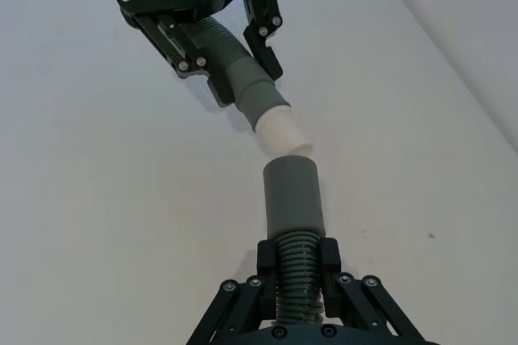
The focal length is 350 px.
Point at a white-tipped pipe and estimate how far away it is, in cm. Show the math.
Pixel: (279, 131)
Opposite edges: (268, 111), (292, 153)
Apparent span = sqrt((292 - 268)**2 + (153 - 111)**2) = 48 px
True span ~ 2.4 cm
Distance = focal length * true span / apparent span = 350 * 2.4 / 48 = 17.5 cm
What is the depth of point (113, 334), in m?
0.206
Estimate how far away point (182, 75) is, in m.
0.187
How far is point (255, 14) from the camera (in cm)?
18.3
